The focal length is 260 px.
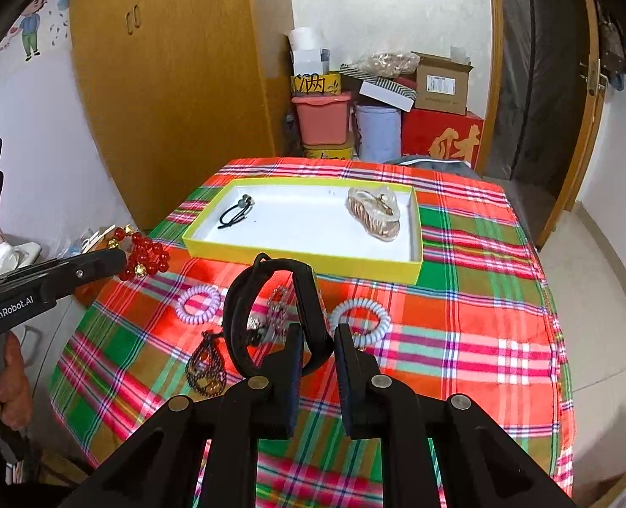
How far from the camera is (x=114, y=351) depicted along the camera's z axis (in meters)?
0.219

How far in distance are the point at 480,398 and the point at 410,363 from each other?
0.075 meters

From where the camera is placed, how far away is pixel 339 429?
0.536 feet

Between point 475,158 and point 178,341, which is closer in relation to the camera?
point 178,341

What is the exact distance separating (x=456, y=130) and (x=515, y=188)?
0.872m

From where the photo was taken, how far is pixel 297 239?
1.058ft

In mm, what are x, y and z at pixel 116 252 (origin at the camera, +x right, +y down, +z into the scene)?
(-138, -3, 145)

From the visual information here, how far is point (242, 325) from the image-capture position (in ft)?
0.425

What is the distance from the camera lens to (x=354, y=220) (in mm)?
339

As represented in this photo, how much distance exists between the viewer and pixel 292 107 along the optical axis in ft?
3.012

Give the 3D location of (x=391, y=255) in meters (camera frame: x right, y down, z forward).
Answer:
(0.090, 0.001, 0.289)

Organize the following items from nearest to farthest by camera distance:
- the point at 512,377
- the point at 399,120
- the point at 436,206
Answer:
the point at 512,377, the point at 436,206, the point at 399,120

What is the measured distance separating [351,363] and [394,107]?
1.060 metres

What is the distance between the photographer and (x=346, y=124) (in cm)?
95.9

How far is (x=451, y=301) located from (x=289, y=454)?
20.7cm

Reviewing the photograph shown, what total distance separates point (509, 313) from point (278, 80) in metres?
0.913

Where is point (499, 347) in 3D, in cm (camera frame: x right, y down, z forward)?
(17.7, 8.7, 18.8)

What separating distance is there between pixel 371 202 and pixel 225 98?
2.111ft

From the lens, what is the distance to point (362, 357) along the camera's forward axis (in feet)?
0.289

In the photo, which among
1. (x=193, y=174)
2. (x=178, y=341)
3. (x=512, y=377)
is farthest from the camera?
(x=193, y=174)

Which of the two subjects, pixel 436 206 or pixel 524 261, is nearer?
pixel 524 261

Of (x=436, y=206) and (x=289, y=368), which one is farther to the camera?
(x=436, y=206)

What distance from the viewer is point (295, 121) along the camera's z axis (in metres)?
0.911
